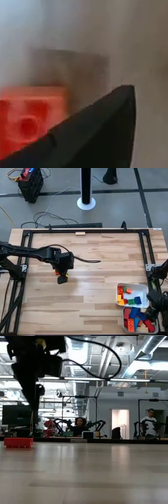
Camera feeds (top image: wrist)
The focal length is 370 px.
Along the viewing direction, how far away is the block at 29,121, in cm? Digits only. 19.1
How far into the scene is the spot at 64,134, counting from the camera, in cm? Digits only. 8.0
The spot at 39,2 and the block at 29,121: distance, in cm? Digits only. 5.9
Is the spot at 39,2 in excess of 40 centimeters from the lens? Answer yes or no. No.
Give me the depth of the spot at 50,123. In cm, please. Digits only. 19.0
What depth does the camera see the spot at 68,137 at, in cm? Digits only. 7.8
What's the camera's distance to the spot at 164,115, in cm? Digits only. 21.2
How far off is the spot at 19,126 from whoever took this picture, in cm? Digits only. 19.1
